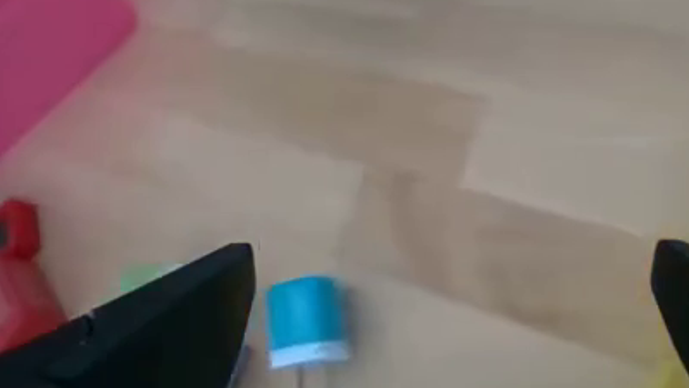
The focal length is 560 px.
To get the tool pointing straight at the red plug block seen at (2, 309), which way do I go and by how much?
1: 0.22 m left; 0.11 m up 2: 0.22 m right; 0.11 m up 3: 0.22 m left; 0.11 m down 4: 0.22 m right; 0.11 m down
3: 0.22 m left; 0.11 m down
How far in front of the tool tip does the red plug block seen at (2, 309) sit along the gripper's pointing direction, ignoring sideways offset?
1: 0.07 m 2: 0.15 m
2: 0.15 m
